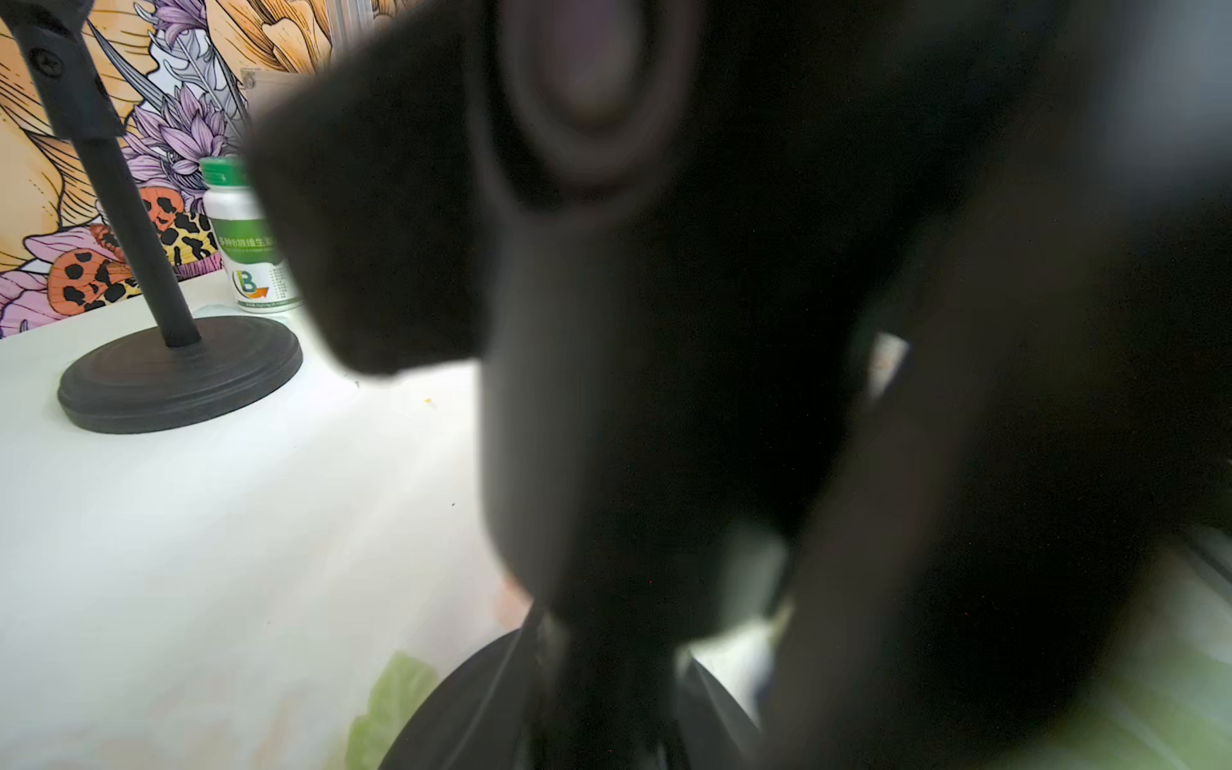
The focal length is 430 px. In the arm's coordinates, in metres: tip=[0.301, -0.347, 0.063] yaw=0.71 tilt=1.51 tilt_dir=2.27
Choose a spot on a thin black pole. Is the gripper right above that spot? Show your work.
Thin black pole: at (100, 153)
Spot straight below the gripper: (584, 758)
Error right in the picture ≈ -0.256 m
Error up in the picture ≈ 0.181 m
Picture right, in the arm's axes = (cos(yaw), sin(yaw)) = (cos(0.71), sin(0.71)) = (0.758, 0.652)
Picture up, in the arm's axes = (-sin(yaw), cos(yaw)) = (-0.652, 0.758)
Move = error right × picture right + error up × picture up = -0.256 × (0.758, 0.652) + 0.181 × (-0.652, 0.758) = (-0.312, -0.030) m
New position = tip + move = (0.301, -0.347) + (-0.312, -0.030) = (-0.011, -0.377) m
Distance to move = √((-0.312)² + (-0.030)²) = 0.313 m
Lined up (within 0.02 m)? 0.313 ≥ 0.02, so no
